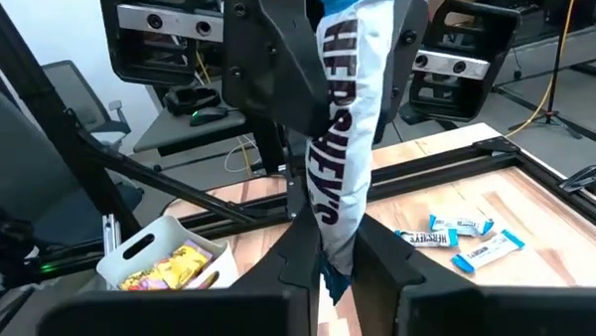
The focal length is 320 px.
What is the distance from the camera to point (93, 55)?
292.2 cm

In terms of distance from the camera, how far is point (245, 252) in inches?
22.31

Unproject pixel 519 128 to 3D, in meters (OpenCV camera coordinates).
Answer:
(1.512, -0.269, 2.145)

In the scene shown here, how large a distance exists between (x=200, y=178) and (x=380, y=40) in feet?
9.171

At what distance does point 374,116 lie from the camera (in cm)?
8.0

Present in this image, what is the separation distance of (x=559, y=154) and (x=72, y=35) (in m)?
3.767

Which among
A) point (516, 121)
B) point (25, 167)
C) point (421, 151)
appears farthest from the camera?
point (516, 121)

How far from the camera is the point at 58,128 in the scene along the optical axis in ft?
1.618

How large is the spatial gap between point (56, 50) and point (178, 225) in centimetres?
305.9

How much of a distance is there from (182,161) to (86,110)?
880 mm

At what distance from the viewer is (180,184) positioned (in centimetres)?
57.2

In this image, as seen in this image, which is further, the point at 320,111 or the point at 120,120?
the point at 120,120

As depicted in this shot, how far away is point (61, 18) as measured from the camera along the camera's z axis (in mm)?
2740

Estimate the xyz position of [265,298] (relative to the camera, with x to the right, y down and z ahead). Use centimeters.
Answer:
(-0.3, 1.4, 3.5)

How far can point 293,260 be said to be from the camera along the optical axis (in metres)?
0.069

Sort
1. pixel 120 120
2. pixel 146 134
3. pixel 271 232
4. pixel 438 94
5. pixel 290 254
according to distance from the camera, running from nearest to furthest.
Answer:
pixel 290 254 → pixel 438 94 → pixel 271 232 → pixel 146 134 → pixel 120 120

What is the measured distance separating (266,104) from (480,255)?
0.432 m

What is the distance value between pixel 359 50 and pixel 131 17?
111 millimetres

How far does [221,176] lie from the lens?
2682 mm

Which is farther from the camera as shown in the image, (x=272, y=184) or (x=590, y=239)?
(x=272, y=184)

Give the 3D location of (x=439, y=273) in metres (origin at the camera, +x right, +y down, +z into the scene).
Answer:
(0.028, 0.021, 0.063)

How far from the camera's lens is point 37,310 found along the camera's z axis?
5.981ft

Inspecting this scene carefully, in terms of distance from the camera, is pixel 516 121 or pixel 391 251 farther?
pixel 516 121
